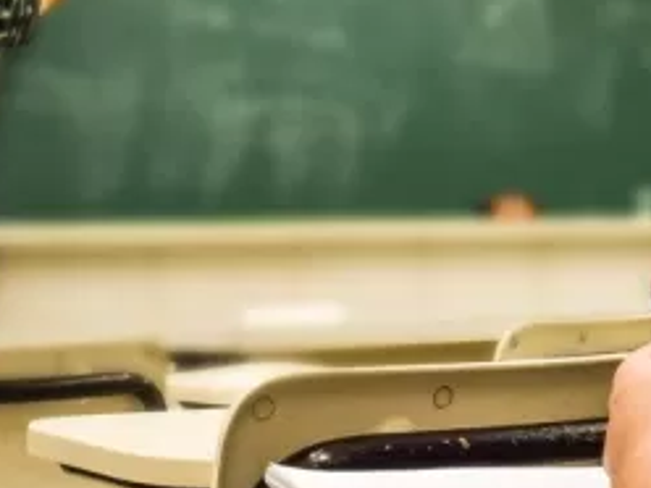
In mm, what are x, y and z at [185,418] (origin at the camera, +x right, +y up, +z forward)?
(-173, -215, 1723)

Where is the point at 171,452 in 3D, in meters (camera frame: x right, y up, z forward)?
(-0.16, -0.21, 1.42)

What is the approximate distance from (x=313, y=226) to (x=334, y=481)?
2743mm

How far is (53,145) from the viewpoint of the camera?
3253mm

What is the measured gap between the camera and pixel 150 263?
3397 millimetres

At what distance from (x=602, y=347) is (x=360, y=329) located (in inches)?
48.0

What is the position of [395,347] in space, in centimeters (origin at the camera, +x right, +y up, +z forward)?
(13, -20, 269)

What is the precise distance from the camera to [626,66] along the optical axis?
4088mm

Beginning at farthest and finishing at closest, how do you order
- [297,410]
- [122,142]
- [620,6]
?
1. [620,6]
2. [122,142]
3. [297,410]

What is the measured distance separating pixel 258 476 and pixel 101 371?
35.2 inches

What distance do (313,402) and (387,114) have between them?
7.90ft

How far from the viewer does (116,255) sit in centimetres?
336

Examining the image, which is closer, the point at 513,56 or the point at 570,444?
the point at 570,444

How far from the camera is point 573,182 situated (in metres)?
3.99

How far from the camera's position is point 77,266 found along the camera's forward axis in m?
3.32

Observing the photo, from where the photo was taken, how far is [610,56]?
13.3 ft

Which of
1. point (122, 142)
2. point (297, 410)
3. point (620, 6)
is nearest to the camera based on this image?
point (297, 410)

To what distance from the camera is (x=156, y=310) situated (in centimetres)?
340

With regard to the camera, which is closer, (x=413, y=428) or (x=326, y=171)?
(x=413, y=428)

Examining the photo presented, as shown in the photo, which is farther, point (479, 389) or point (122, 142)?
point (122, 142)

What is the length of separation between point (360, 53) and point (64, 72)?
2.65 ft

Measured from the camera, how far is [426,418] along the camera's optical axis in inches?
56.4

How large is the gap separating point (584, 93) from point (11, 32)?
1.74 m
